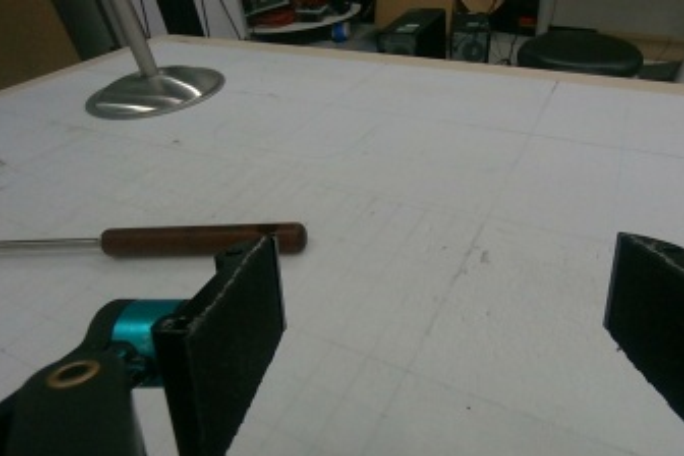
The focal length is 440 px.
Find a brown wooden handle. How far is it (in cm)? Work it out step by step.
Location: (190, 239)
Opposite edges: (100, 241), (306, 237)
Size in pixels = √((306 - 100)² + (241 - 237)²) = 206 px
Real size ≈ 12.5 cm
Depth = focal length × real size / size in pixels = 440 × 12.5 / 206 = 26.7 cm
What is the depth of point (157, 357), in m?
0.063
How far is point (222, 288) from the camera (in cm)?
7.4
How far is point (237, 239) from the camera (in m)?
0.263
